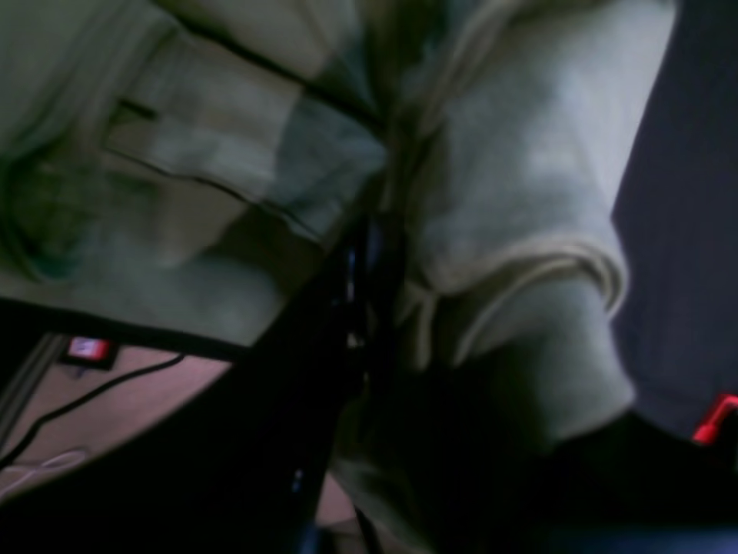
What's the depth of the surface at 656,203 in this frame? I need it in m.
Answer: 0.251 m
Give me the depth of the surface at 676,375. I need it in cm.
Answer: 34.2 cm
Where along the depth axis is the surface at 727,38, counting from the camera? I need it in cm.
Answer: 21.6 cm
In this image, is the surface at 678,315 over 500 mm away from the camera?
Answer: no
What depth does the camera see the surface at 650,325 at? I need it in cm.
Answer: 30.1 cm
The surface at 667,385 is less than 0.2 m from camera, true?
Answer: no
